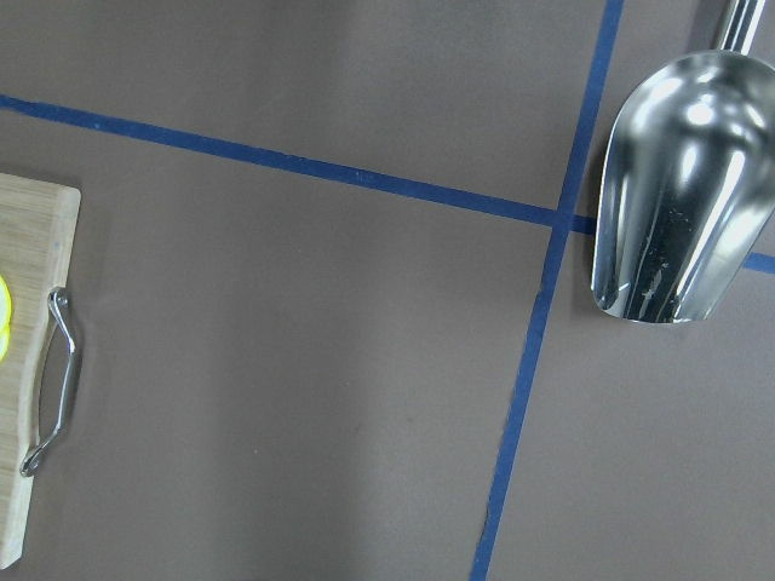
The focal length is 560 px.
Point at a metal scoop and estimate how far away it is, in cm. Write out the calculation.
Location: (687, 193)
Opposite edges: (674, 322), (703, 51)
Size in pixels = sqrt((703 - 674)^2 + (322 - 51)^2) = 273 px
True size: about 14.4 cm
Distance = focal length * true size / size in pixels = 560 * 14.4 / 273 = 29.5 cm
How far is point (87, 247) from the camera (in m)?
0.346
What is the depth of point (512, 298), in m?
0.338
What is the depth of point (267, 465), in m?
0.350
